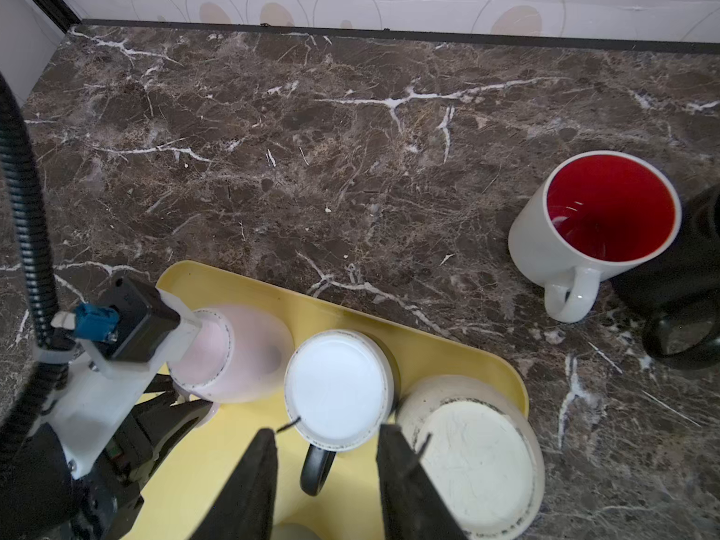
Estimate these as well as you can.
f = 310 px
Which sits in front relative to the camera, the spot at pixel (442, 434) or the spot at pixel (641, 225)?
the spot at pixel (442, 434)

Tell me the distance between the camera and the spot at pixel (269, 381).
around 26.6cm

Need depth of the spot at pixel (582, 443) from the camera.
around 27.2cm

